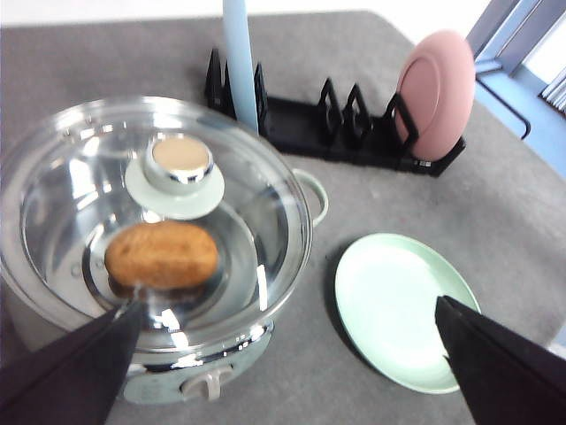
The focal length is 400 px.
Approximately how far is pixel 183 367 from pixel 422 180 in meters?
0.535

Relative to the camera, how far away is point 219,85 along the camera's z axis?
1.907 feet

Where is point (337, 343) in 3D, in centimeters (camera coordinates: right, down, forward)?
(4.8, 14.8, 45.2)

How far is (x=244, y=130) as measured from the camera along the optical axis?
1.341ft

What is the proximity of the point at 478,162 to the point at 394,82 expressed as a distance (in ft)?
0.804

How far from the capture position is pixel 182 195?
28.8 centimetres

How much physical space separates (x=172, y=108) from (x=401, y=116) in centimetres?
40.4

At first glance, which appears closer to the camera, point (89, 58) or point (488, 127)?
point (89, 58)

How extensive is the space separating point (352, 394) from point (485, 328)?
369 mm

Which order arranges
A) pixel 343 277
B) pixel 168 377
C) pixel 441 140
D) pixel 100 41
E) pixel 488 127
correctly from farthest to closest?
pixel 488 127
pixel 100 41
pixel 441 140
pixel 343 277
pixel 168 377

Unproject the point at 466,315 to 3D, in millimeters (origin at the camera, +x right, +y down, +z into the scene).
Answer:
(43, 26, 100)

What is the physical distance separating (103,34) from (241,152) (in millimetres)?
414

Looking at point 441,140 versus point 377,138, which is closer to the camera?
point 441,140

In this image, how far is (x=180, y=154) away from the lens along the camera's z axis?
0.936ft

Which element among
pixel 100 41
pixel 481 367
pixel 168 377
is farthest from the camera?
pixel 100 41

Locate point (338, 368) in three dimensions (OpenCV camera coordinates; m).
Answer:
(0.047, 0.169, 0.434)

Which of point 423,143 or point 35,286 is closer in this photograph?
point 35,286

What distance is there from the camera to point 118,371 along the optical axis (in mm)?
95

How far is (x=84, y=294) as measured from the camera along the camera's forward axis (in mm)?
370

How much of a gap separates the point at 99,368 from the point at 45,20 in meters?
0.713

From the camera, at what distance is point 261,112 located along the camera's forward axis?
1.939 feet

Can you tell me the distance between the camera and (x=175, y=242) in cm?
35.0

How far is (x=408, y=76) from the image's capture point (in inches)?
25.90
